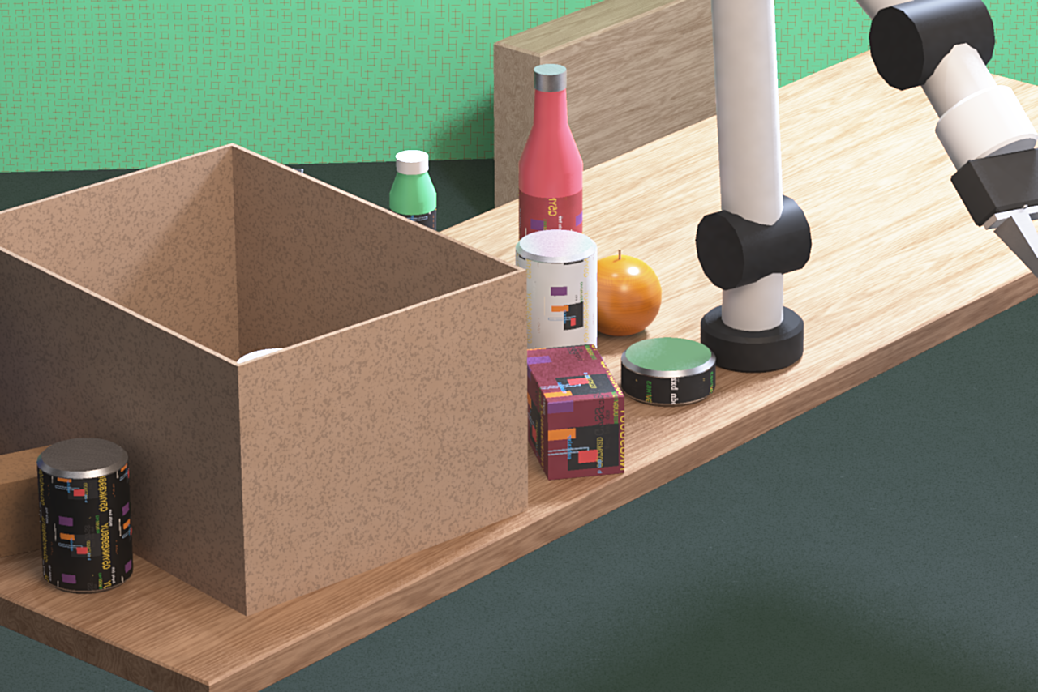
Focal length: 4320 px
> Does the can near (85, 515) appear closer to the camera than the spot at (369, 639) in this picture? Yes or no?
Yes
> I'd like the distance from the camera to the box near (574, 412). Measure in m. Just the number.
3.69
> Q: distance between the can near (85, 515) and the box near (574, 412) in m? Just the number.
0.45
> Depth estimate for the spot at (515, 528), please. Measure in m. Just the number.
3.63
